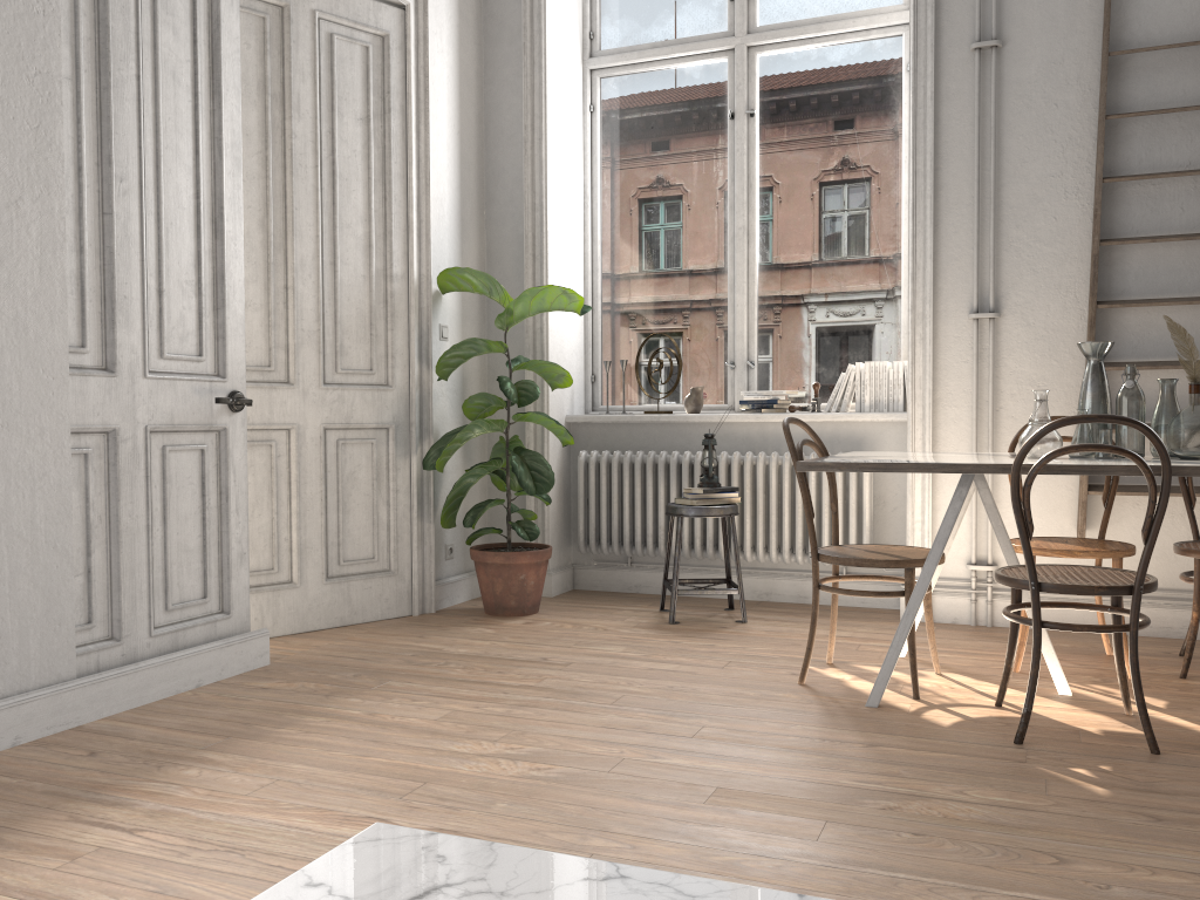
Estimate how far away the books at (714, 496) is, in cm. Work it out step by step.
Edges: (683, 495), (739, 498)
True size ≈ 26.1 cm
Size in the image = √((739 − 683)² + (498 − 495)²) = 56 px
Focal length ≈ 1040 px
Depth = focal length × true size / size in the image = 1040 × 26.1 / 56 = 484.7 cm
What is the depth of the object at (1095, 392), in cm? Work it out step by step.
Edges: (1095, 341), (1093, 443)
True size ≈ 34.3 cm
Size in the image = √((1095 − 1093)² + (443 − 341)²) = 102 px
Depth = focal length × true size / size in the image = 1040 × 34.3 / 102 = 349.7 cm
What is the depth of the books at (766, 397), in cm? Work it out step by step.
Edges: (748, 397), (786, 397)
True size ≈ 19.2 cm
Size in the image = 786 − 748 = 38 px
Depth = focal length × true size / size in the image = 1040 × 19.2 / 38 = 525.5 cm
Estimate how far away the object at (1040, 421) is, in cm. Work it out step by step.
Edges: (1038, 389), (1038, 459)
True size ≈ 22.3 cm
Size in the image = 459 − 389 = 70 px
Depth = focal length × true size / size in the image = 1040 × 22.3 / 70 = 331.3 cm
